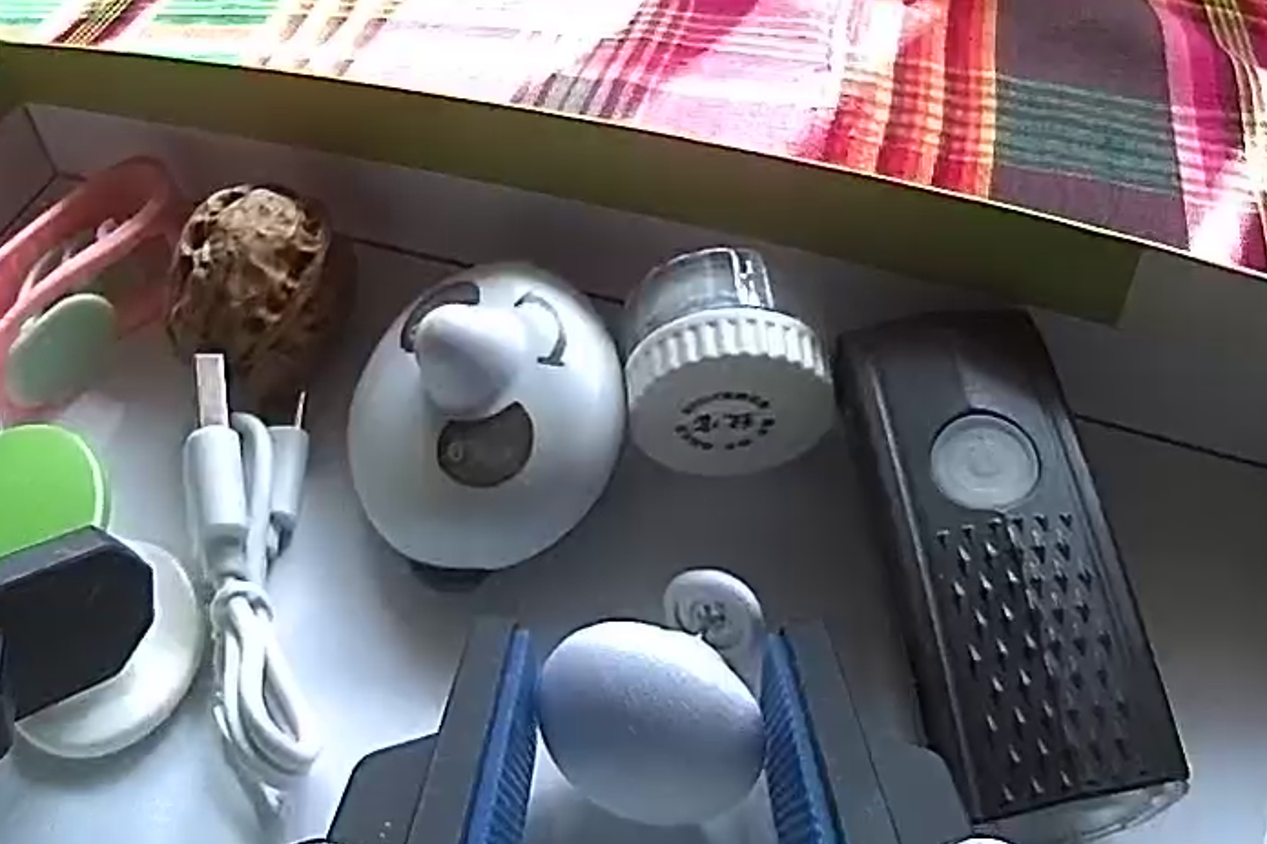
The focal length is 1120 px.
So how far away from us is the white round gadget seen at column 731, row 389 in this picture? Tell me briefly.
Depth: 0.135 meters.
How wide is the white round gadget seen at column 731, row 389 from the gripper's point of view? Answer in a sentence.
It measures about 0.024 meters.
